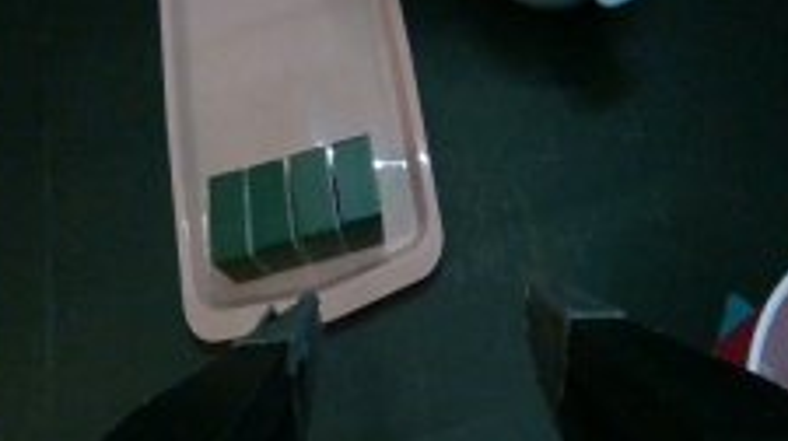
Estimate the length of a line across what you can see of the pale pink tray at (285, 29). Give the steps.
Real span ~ 14.2 cm
Opposite edges: (169, 128), (414, 83)
Span in the image = sqrt((414 - 169)**2 + (128 - 83)**2) = 249 px
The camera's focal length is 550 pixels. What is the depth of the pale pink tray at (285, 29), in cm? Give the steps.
Depth = focal length * real span / span in the image = 550 * 14.2 / 249 = 31.4 cm
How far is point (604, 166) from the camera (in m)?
0.317
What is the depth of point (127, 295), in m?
0.304
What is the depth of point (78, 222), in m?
0.315
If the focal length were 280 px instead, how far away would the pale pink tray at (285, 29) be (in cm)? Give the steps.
Depth = focal length * real span / span in the image = 280 * 14.2 / 249 = 16.0 cm
